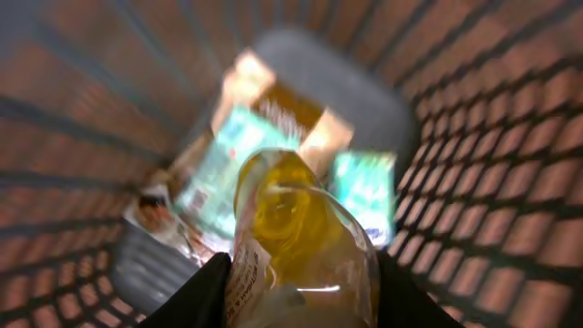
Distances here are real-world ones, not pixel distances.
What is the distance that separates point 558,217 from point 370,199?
0.380ft

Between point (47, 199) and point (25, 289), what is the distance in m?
0.08

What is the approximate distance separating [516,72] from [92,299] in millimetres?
418

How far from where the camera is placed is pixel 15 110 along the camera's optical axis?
144mm

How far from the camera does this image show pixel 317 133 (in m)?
0.35

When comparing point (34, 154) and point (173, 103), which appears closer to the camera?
point (34, 154)

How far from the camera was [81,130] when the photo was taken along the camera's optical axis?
0.19 metres

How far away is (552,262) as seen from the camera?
15.2 centimetres

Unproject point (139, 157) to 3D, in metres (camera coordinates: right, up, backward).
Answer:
(-0.139, 0.007, -0.268)

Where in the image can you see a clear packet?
(301, 228)

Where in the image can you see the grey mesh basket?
[510,137]

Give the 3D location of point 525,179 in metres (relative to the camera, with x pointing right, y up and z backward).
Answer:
(0.153, -0.009, -0.193)

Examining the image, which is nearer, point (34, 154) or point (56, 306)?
point (34, 154)

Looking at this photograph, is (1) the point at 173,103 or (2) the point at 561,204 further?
(1) the point at 173,103

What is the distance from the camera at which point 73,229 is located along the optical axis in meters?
0.24

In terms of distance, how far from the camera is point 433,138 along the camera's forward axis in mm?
323

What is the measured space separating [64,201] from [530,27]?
353 mm

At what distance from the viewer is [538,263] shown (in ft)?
0.52

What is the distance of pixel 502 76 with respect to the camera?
0.24 m
